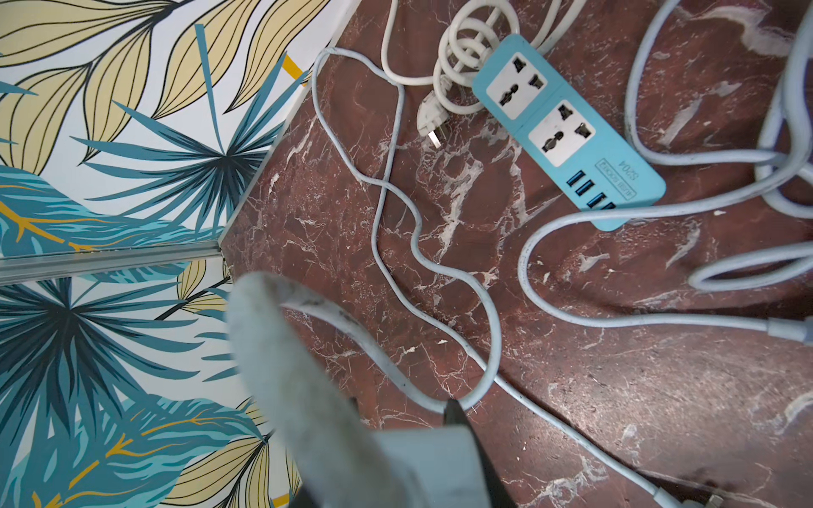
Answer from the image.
the power strip at pixel (x=599, y=172) depth value (millimetres): 214
approx. length of the power strip at pixel (x=599, y=172) (millimetres): 154
